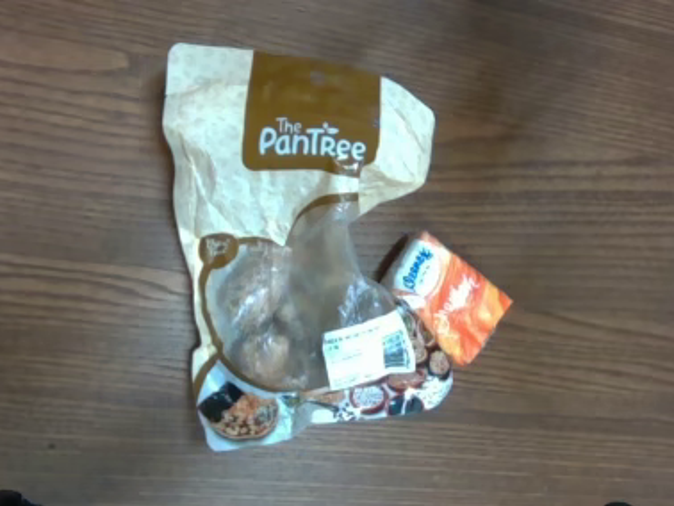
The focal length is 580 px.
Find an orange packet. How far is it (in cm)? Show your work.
Pixel: (435, 282)
Endpoints: (396, 259), (488, 335)
Apparent size = sqrt((488 - 396)^2 + (335 - 259)^2) = 119 px
True size: about 7.6 cm
Depth = focal length * true size / apparent size = 580 * 7.6 / 119 = 37.0 cm
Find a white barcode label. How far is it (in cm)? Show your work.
Pixel: (368, 350)
Endpoints: (325, 361), (409, 340)
Apparent size = sqrt((409 - 325)^2 + (361 - 340)^2) = 87 px
True size: about 4.6 cm
Depth = focal length * true size / apparent size = 580 * 4.6 / 87 = 30.7 cm
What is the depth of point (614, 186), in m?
0.41
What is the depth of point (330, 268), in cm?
30.6
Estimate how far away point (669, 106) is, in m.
0.43
